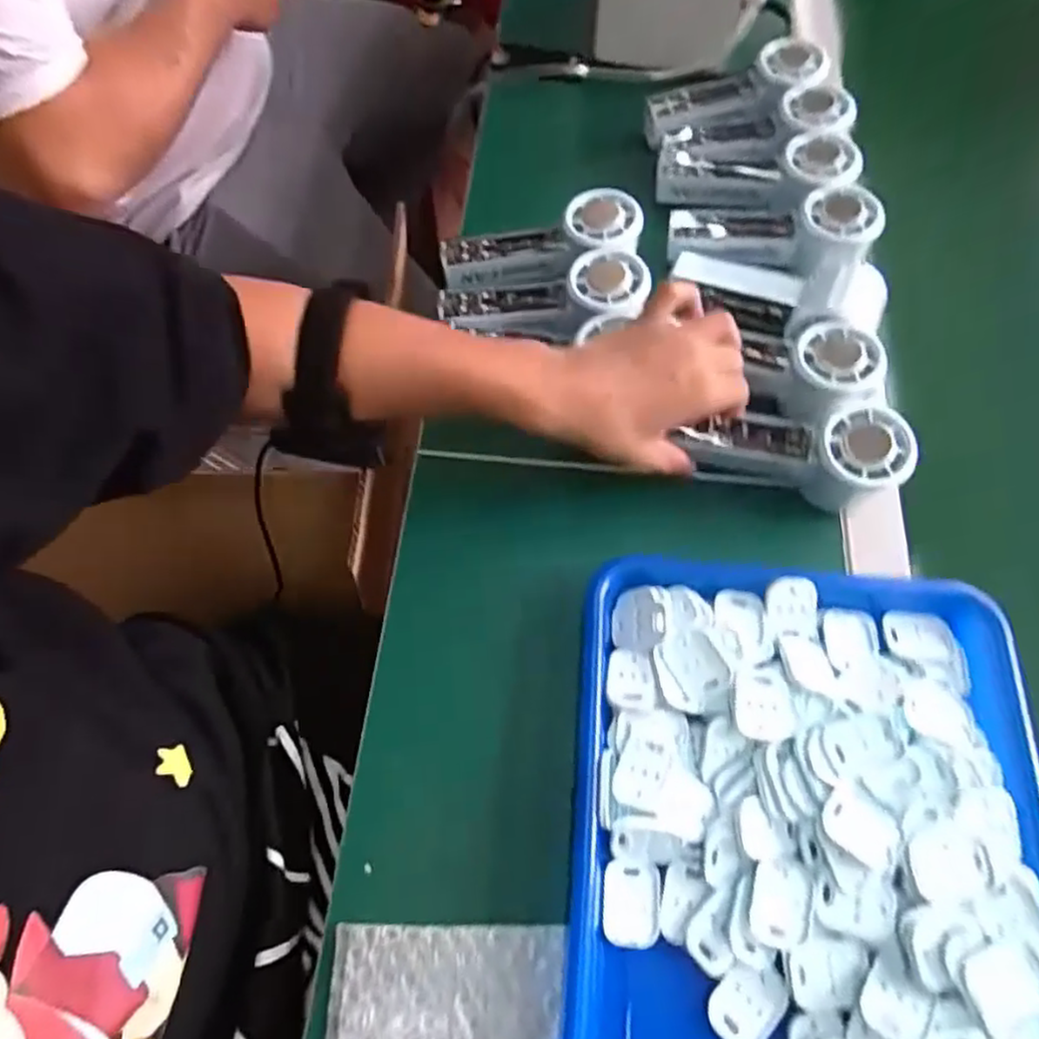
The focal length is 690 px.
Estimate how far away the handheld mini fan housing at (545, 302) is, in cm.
51.2
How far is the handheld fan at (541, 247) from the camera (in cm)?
53.4
